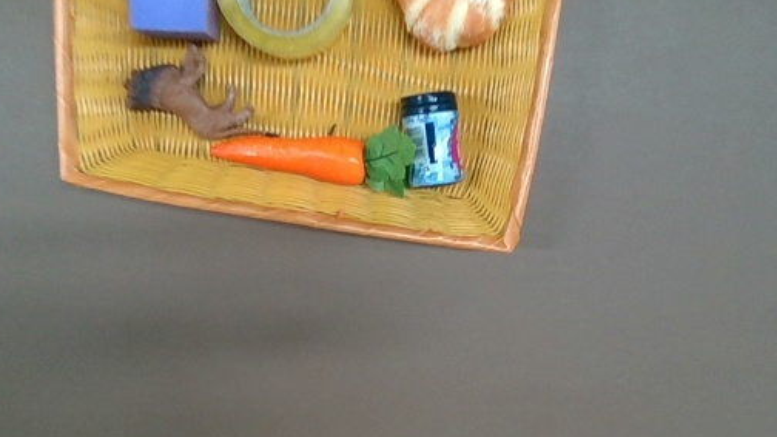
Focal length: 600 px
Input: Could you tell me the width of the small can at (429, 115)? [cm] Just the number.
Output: 3.8
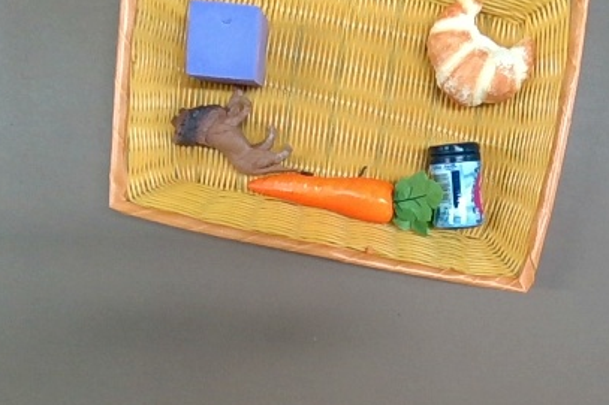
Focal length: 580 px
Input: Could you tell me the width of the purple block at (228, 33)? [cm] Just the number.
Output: 6.6
